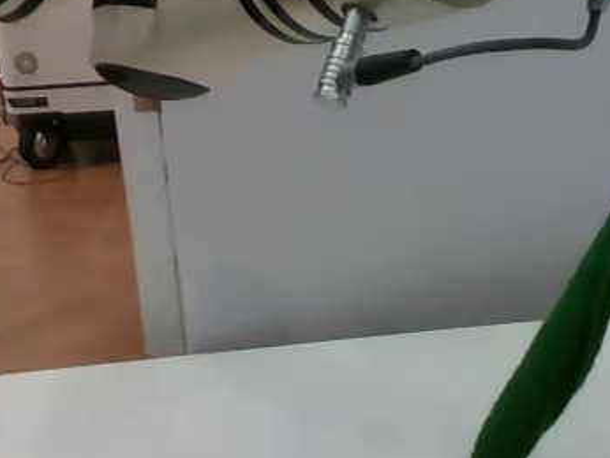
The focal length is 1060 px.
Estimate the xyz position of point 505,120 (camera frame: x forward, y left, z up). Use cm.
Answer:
(79.0, -14.9, 8.1)

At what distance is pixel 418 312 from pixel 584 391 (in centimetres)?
19.6

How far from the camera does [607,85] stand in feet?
2.602

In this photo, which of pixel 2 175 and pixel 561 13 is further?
pixel 2 175

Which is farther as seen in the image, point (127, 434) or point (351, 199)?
point (351, 199)

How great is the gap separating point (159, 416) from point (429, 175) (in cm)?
27.2

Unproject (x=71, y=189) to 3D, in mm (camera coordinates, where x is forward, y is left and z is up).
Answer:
(3112, 667, 112)

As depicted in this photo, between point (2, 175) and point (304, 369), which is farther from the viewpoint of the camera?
point (2, 175)

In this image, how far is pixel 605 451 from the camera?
0.586 m

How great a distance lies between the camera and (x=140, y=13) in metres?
0.397

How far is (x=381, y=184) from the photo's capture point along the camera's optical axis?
0.793 meters

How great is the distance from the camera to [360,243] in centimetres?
80.5

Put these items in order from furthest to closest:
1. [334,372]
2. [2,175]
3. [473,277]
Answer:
[2,175]
[473,277]
[334,372]

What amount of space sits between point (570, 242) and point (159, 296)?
0.321 m

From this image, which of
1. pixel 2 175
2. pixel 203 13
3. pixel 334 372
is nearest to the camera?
pixel 203 13

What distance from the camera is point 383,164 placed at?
2.589ft

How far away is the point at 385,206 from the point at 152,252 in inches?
7.01

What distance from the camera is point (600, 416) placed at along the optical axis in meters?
0.623

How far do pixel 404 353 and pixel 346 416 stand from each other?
9.2 centimetres

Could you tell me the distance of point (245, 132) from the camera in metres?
0.769

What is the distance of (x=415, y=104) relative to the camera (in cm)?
77.7

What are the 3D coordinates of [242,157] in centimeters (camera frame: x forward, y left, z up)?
(77.5, 4.5, 5.1)

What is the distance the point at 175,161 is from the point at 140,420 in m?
0.197
